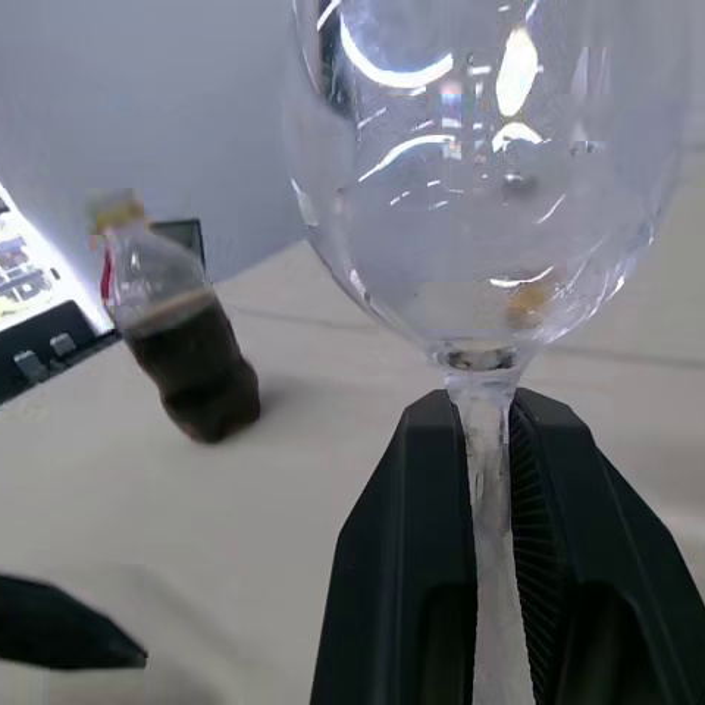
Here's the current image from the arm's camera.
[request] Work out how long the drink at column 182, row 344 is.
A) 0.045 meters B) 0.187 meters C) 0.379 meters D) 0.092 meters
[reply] D)
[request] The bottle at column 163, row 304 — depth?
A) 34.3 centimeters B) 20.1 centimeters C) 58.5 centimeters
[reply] A)
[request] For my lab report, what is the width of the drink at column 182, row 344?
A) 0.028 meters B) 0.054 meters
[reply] B)
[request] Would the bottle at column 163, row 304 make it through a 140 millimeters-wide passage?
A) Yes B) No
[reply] A)
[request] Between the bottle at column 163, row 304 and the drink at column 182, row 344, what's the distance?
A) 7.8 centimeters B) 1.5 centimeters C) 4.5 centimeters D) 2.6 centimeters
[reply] D)
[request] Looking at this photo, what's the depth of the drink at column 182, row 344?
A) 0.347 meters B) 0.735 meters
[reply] A)
